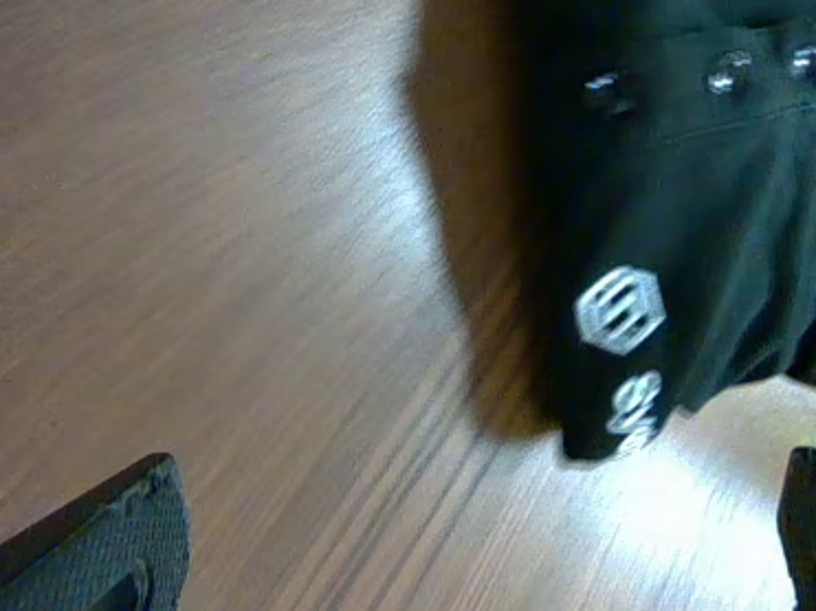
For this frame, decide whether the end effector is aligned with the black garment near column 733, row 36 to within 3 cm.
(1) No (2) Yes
(1) No
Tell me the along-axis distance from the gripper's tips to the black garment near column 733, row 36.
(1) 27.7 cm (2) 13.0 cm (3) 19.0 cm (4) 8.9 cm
(2) 13.0 cm
